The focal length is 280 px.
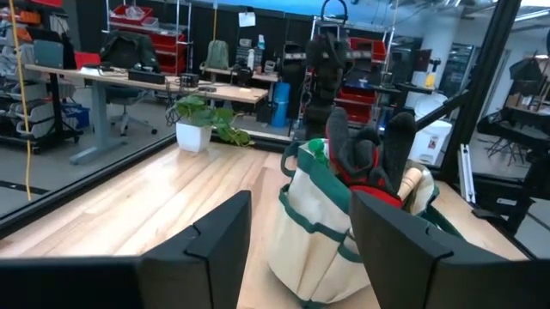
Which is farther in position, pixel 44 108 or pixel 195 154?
pixel 44 108

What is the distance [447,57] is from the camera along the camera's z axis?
3945mm

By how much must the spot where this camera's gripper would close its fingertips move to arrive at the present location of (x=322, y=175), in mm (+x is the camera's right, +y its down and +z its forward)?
(32, -2, 149)

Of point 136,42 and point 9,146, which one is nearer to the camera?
point 9,146

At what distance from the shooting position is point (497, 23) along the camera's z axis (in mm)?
614

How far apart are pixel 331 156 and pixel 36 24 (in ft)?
9.778

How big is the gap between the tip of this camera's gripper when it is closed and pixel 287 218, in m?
0.174

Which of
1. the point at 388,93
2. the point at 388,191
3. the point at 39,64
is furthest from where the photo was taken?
the point at 388,93

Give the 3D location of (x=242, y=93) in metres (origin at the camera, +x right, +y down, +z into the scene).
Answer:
(-0.300, -0.546, 2.407)

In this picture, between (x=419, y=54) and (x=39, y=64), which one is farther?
(x=419, y=54)

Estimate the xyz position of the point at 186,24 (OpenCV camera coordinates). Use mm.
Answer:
(-1293, -1879, 3910)

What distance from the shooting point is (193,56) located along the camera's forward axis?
158.01 inches

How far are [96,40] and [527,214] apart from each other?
471.6 cm

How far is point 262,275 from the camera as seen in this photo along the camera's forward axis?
333 millimetres

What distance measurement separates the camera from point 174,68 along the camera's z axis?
3.997m

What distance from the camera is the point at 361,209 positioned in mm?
93

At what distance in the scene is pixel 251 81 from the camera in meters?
3.444

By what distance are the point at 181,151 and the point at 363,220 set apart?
0.653 meters

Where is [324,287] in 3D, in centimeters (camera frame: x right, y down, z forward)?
(4.6, 12.9, 27.4)

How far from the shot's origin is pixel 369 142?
30.5 cm

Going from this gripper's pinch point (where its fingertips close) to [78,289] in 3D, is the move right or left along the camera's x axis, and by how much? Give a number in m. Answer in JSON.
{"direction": "left", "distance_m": 0.035}

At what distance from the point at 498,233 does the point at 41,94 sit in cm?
323.6

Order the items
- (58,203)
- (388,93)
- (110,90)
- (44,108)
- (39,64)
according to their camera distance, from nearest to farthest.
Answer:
(58,203)
(39,64)
(44,108)
(110,90)
(388,93)

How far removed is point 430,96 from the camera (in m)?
3.476

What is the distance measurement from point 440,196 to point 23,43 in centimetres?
291.3

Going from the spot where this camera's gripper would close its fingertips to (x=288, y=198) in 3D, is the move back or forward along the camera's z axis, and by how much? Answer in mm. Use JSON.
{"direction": "forward", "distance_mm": 175}

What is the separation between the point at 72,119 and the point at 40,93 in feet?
1.686
